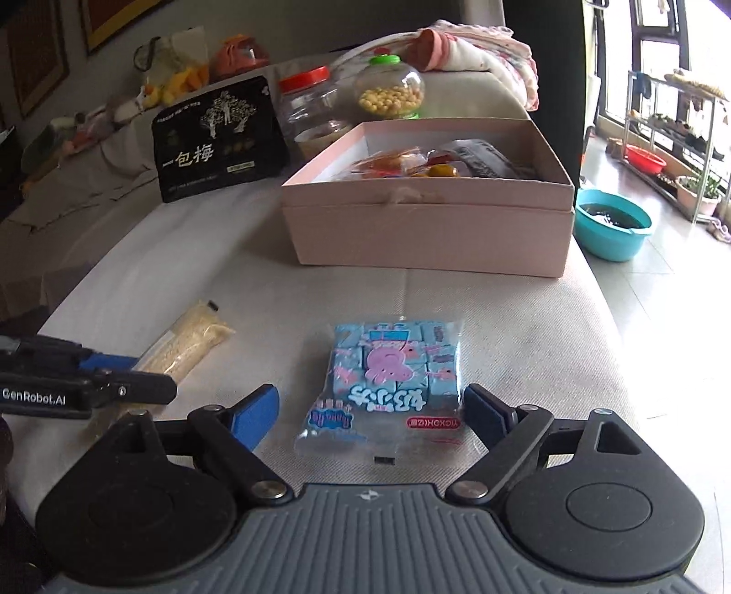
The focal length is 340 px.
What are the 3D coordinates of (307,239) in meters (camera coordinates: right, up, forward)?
(-0.047, 0.053, 0.251)

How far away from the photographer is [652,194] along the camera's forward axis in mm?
1511

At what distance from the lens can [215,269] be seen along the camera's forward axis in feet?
0.975

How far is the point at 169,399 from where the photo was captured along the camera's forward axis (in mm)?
177

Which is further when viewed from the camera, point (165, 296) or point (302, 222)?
point (165, 296)

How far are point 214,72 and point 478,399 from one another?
4.664 ft

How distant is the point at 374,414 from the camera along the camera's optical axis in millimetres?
129

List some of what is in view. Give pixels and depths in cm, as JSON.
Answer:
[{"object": "pink open box", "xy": [430, 229], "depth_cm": 21.6}, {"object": "red-lidded jar", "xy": [311, 110], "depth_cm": 37.3}, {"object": "black plum bag", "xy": [219, 142], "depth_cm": 45.3}, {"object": "blue cartoon-pig sweet packet", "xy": [393, 366], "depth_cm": 14.2}]

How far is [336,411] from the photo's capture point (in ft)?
0.429

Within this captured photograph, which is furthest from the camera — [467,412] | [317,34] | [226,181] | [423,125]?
[317,34]

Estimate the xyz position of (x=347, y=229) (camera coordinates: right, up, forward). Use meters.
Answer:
(-0.016, 0.056, 0.234)

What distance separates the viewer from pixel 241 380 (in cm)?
19.2

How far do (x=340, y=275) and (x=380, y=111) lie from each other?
0.232 m

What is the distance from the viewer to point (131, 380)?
0.501ft

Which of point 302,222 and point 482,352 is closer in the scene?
point 482,352

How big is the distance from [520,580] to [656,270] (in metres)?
1.494

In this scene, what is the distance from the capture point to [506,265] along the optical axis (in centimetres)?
21.6

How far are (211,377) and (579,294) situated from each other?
0.247 meters
